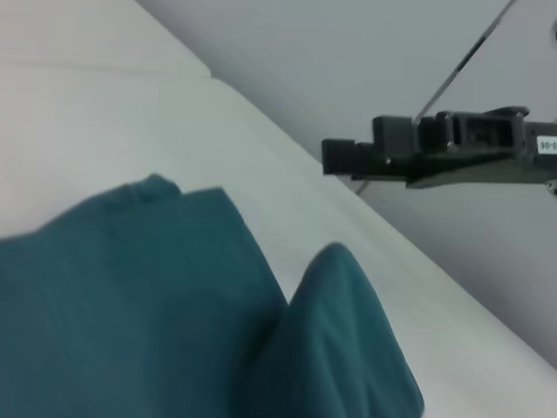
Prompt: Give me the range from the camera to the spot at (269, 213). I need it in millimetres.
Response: 623mm.

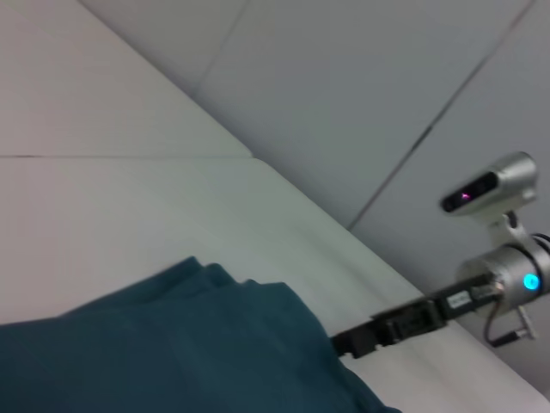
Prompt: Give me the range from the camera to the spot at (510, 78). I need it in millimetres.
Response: 738mm.

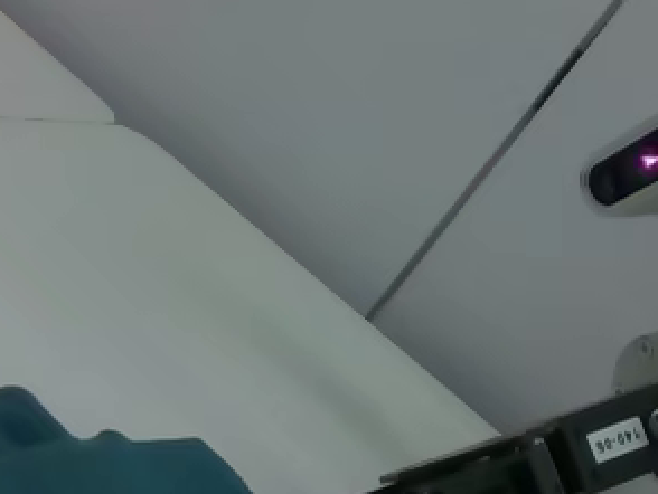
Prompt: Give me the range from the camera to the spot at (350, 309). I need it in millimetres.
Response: 832mm.

